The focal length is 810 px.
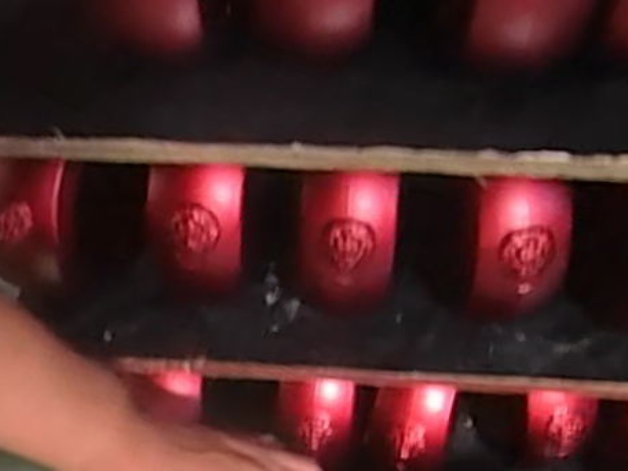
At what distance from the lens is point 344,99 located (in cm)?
40.8

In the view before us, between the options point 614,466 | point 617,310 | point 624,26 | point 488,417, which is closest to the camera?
point 624,26

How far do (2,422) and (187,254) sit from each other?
12.5 cm

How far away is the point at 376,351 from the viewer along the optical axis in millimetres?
486

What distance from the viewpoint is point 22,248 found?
443 mm

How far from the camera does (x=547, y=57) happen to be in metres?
0.36

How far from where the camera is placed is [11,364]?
36.2 cm

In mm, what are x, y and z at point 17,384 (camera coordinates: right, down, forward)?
(-132, 66, 365)

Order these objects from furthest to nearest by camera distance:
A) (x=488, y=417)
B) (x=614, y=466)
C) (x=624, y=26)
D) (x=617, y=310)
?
1. (x=488, y=417)
2. (x=614, y=466)
3. (x=617, y=310)
4. (x=624, y=26)

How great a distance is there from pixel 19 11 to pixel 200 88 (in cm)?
12.2

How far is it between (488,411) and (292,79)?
1.346ft

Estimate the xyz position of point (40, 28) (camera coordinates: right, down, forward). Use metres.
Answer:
(-0.150, -0.114, 0.451)

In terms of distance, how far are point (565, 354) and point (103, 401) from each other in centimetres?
27.4

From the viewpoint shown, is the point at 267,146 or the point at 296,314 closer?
the point at 267,146

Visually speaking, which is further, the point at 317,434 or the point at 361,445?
the point at 361,445

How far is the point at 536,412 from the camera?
53.8 cm

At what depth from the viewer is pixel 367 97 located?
0.40 meters

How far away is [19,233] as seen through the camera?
0.44m

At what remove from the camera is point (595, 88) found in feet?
1.25

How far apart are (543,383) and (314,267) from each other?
0.523 feet

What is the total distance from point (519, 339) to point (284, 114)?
8.16 inches

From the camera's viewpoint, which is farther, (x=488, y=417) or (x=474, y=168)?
(x=488, y=417)

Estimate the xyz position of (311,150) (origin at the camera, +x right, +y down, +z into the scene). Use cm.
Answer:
(-0.1, -3.8, 36.3)
